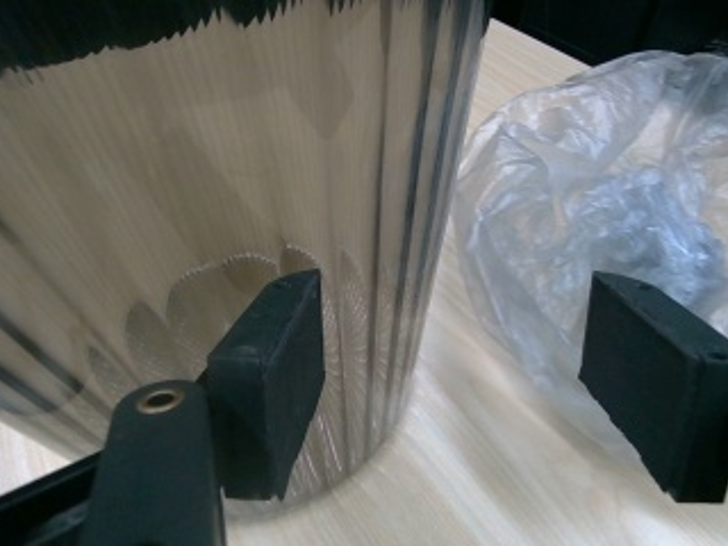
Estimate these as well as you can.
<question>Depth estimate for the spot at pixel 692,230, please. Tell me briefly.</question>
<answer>It's roughly 9.0 in from the lens.</answer>
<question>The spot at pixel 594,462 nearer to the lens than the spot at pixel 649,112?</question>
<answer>Yes.</answer>
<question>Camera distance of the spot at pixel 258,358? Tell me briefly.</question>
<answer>I'd estimate 2.7 in.</answer>
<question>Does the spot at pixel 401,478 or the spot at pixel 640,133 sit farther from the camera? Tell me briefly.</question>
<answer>The spot at pixel 640,133 lies farther out.</answer>
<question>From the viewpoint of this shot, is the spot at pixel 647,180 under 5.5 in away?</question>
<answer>No.</answer>
